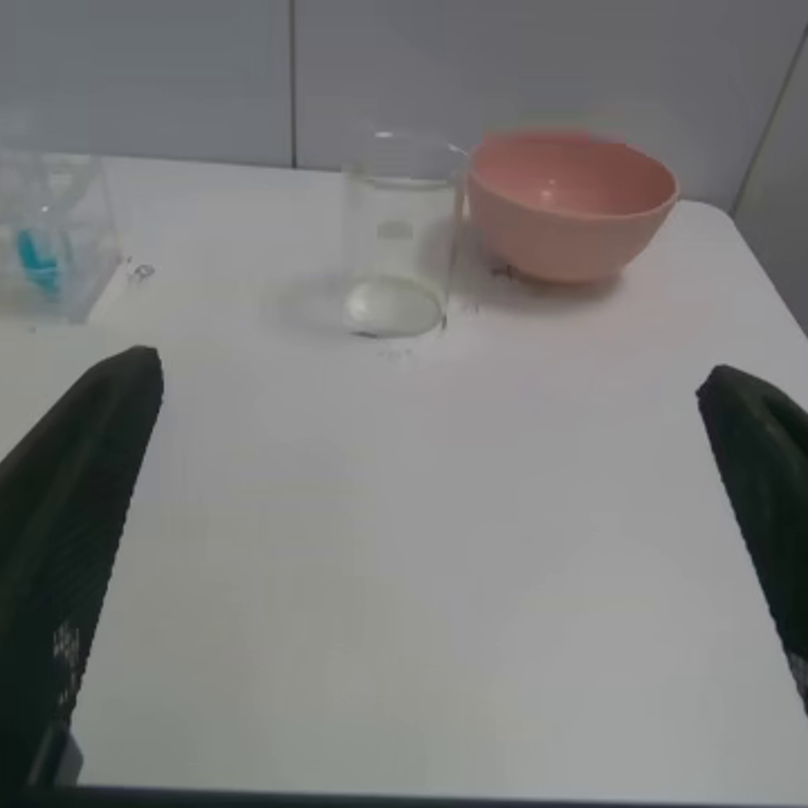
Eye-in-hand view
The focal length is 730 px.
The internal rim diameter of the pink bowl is 0.141 metres.
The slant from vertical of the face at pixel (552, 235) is 19°.
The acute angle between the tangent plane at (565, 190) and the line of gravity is 36°.
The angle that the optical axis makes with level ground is 41°.
